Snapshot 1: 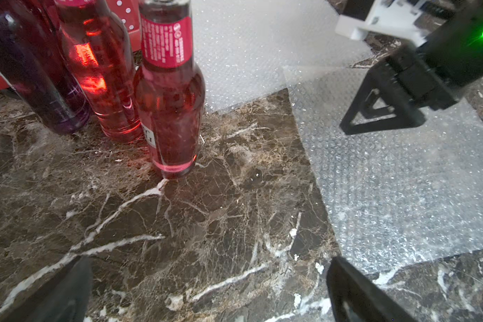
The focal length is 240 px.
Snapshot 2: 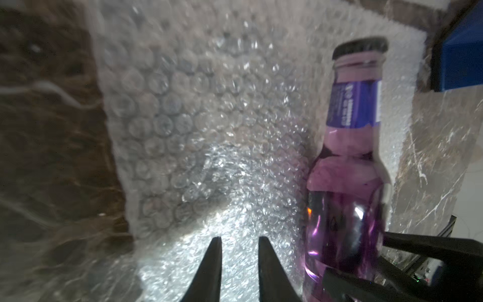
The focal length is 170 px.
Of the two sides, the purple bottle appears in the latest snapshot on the right.
